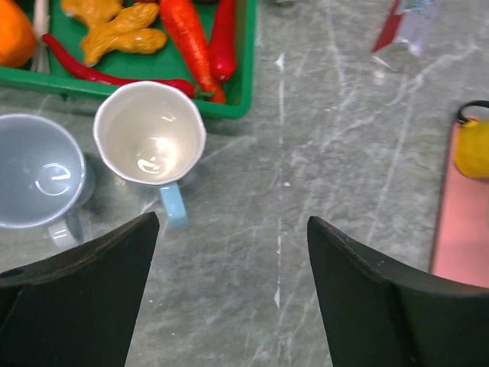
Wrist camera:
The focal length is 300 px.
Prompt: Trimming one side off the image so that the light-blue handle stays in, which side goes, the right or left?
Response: right

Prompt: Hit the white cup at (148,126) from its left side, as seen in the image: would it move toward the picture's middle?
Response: yes

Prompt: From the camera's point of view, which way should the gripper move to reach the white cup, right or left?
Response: left

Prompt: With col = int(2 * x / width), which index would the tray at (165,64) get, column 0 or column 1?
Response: column 0

